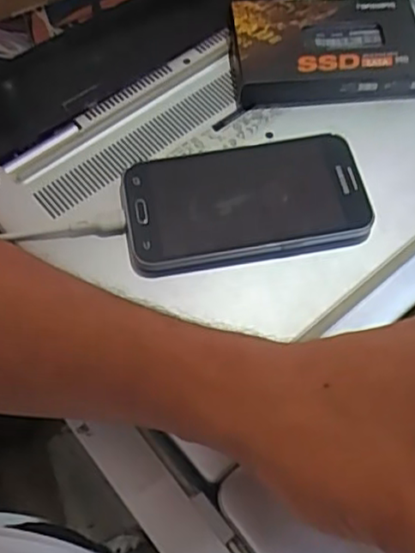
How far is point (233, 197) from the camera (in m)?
0.343
